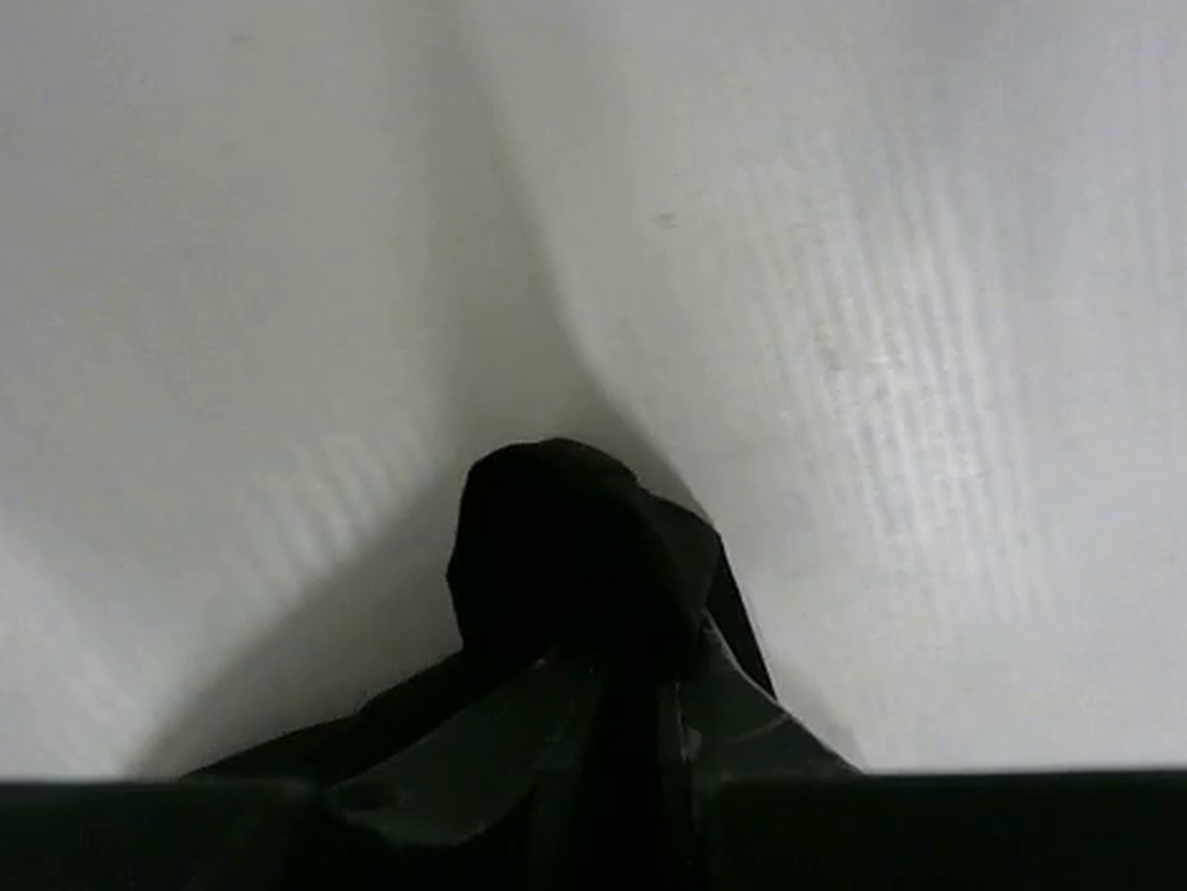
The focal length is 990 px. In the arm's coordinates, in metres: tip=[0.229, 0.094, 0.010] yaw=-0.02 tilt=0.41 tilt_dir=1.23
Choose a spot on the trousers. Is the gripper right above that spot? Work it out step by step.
Trousers: at (553, 530)
Spot straight below the gripper: (654, 589)
Gap right in the picture: about -0.014 m
Gap up in the picture: about 0.019 m
Picture right, in the arm's axes = (cos(yaw), sin(yaw)) = (cos(-0.02), sin(-0.02)) = (1.000, -0.020)
Picture up, in the arm's axes = (-sin(yaw), cos(yaw)) = (0.020, 1.000)
Move = gap right * picture right + gap up * picture up = -0.014 * (1.000, -0.020) + 0.019 * (0.020, 1.000) = (-0.014, 0.019) m
New position = tip + move = (0.229, 0.094) + (-0.014, 0.019) = (0.215, 0.113) m
Distance to move = sqrt((-0.014)^2 + 0.019^2) = 0.024 m
Lined up (within 0.02 m)? 0.024 >= 0.02, so no
